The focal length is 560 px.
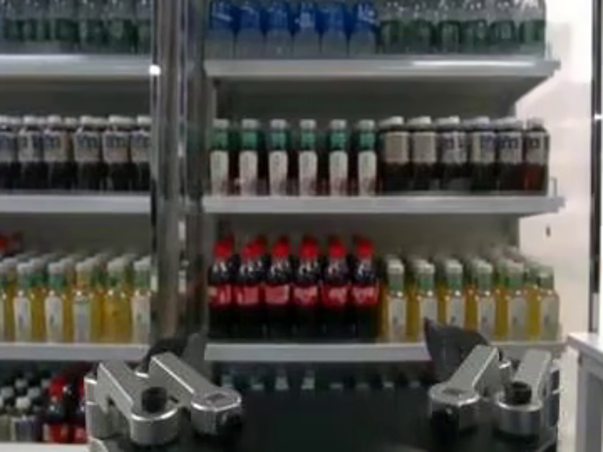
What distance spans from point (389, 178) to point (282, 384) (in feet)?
1.955

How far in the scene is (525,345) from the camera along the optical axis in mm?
1329

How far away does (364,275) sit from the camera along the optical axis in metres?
1.352

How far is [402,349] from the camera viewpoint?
132.4 cm

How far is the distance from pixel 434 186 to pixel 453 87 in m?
0.321

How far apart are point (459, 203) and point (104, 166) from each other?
2.878 feet

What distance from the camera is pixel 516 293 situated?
52.80 inches

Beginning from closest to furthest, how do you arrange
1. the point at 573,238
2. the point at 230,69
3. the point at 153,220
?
the point at 153,220 → the point at 230,69 → the point at 573,238

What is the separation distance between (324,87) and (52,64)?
0.689 meters

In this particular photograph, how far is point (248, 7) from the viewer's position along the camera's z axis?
1381 millimetres

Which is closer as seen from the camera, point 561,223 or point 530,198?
point 530,198

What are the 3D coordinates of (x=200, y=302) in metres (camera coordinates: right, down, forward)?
(-0.248, 0.186, 1.365)

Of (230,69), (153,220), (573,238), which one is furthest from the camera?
(573,238)

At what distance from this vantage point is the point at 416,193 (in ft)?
4.518

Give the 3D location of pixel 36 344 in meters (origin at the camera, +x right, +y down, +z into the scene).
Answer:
(-0.639, 0.284, 1.340)

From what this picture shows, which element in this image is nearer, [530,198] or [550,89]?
[530,198]

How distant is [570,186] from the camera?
1.738 m

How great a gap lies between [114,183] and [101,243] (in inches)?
13.42

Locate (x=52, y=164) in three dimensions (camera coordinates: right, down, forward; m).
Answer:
(-0.615, -0.151, 1.373)

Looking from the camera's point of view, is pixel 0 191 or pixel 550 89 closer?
pixel 0 191

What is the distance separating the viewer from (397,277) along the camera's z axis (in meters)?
1.343

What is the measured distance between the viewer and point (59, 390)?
4.484 ft

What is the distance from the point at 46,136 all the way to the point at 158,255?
0.439 metres
